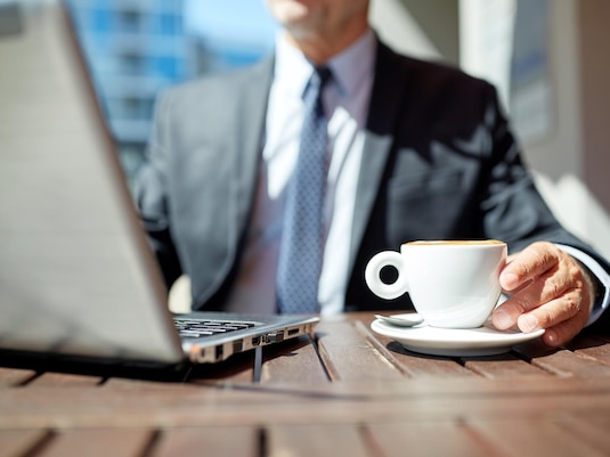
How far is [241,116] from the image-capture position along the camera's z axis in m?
1.33

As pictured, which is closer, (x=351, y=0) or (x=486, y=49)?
(x=351, y=0)

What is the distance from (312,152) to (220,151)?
0.77ft

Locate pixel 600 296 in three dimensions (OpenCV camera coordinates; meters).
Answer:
(0.36, 0.08, 0.68)

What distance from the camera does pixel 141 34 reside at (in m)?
30.4

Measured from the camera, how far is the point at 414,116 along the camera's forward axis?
4.27 feet

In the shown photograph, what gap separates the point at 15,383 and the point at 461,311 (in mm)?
411

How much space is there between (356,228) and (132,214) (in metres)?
0.85

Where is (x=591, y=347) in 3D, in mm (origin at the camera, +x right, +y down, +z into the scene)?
(291, 121, 577)

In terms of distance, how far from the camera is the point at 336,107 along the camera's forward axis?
4.42 feet

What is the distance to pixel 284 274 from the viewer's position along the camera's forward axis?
120 cm

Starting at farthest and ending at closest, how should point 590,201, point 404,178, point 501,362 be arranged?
point 590,201 → point 404,178 → point 501,362

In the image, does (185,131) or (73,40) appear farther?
(185,131)

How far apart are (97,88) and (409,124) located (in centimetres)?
104

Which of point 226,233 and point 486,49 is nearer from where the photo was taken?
point 226,233

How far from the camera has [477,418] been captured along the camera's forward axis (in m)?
0.34

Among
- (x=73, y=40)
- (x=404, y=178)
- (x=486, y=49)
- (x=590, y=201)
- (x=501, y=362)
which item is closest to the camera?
(x=73, y=40)

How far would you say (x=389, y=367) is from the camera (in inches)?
19.4

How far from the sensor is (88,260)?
365 millimetres

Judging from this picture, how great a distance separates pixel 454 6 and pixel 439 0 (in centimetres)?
18

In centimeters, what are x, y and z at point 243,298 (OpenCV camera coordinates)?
(-14, 16, 128)

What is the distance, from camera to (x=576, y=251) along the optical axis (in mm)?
752

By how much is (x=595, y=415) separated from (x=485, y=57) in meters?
3.05
